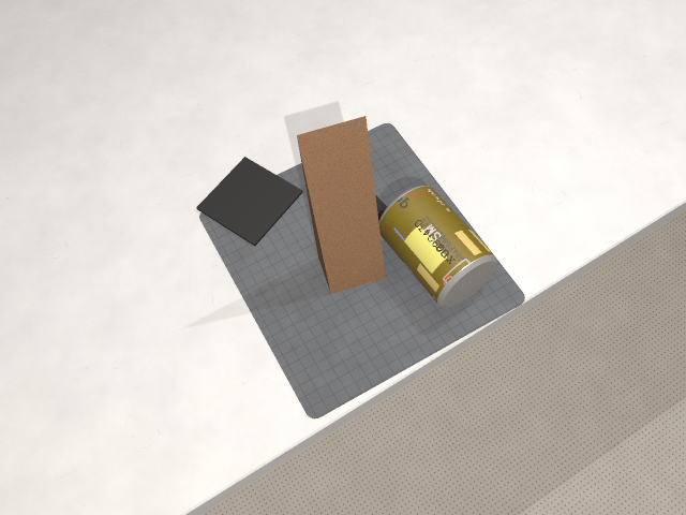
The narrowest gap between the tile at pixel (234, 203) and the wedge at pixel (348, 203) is 6.6 cm.
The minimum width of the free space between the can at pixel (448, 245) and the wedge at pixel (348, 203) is 0.5 cm.
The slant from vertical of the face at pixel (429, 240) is 65 deg.
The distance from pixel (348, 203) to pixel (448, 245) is 10.7 cm.
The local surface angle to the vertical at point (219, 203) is 90 deg.
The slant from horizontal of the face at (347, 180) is 77 deg.
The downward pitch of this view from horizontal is 61 deg.
